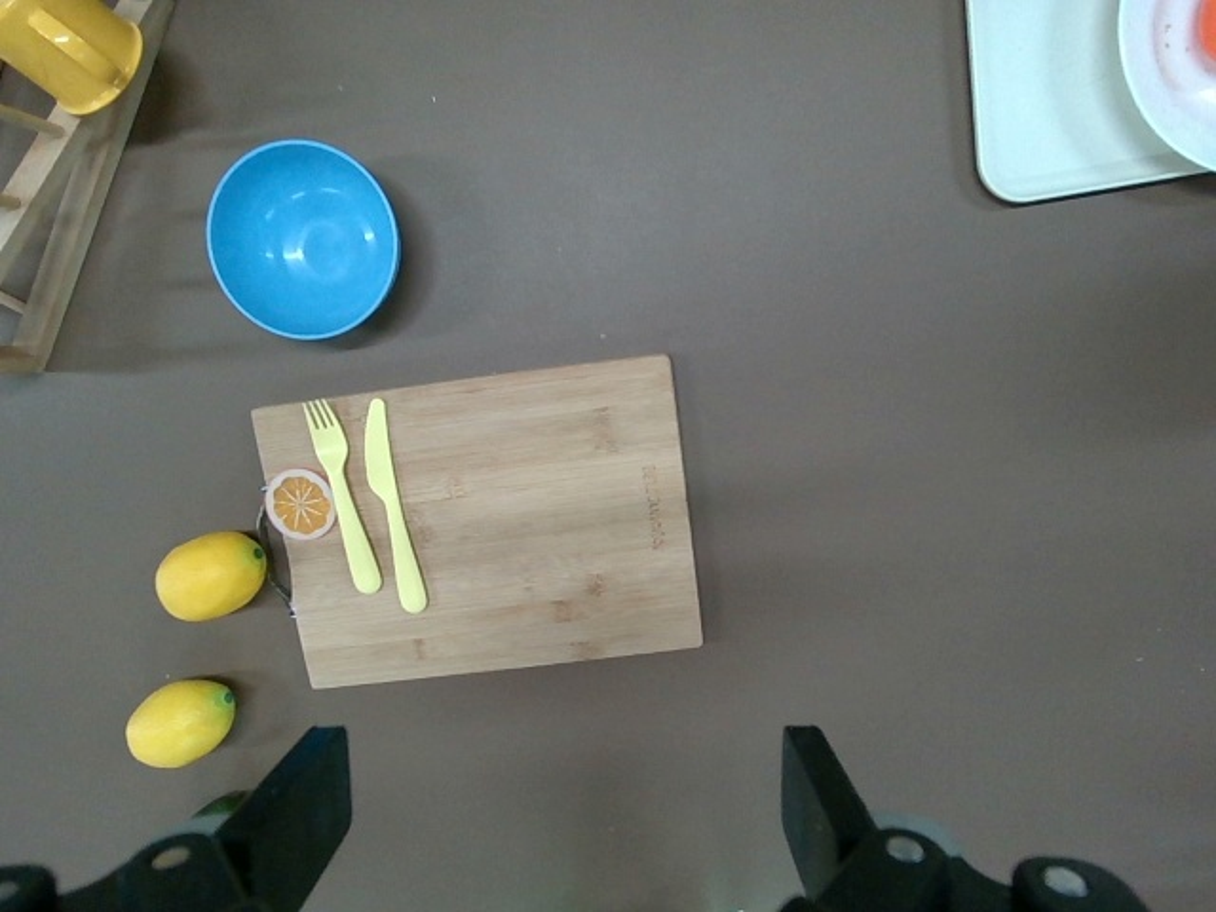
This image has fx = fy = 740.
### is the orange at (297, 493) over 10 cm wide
No

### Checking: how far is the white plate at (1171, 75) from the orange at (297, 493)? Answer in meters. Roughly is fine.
0.72 m

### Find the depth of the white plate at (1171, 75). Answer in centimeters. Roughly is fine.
53 cm

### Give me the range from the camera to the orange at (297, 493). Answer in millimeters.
578 mm

